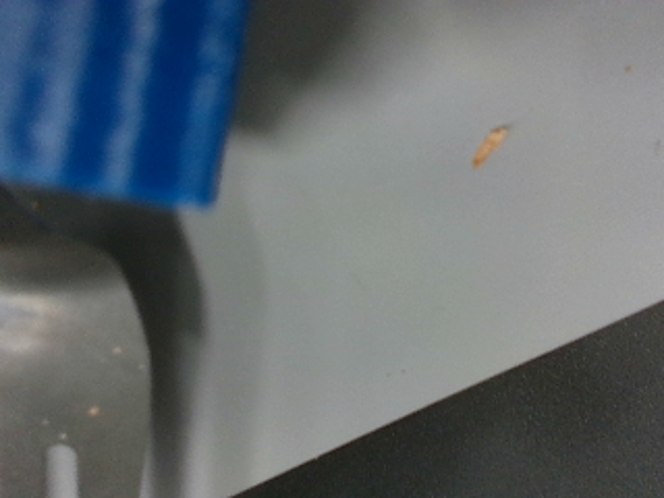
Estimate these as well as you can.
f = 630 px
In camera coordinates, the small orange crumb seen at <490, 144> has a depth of 8.7 cm.
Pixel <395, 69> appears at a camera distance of 8.0 cm.
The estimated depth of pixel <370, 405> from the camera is 11.2 cm.
